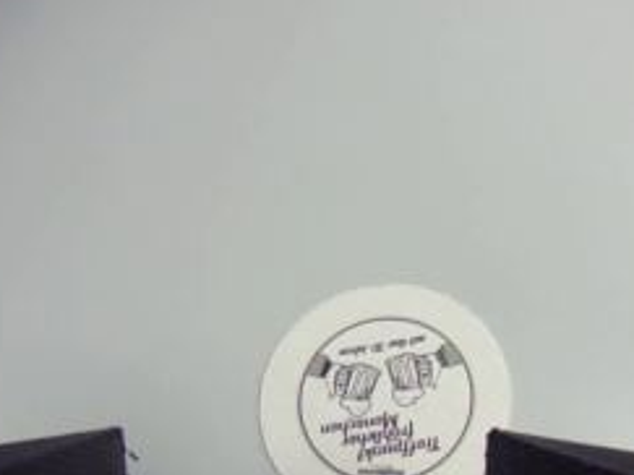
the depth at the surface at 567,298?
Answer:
9.4 inches
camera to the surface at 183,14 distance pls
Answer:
16.8 inches
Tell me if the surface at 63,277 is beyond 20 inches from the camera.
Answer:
no
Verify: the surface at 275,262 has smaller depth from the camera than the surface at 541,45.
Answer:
yes
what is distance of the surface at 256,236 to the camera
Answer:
11.4 inches
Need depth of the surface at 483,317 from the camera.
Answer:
9.5 inches
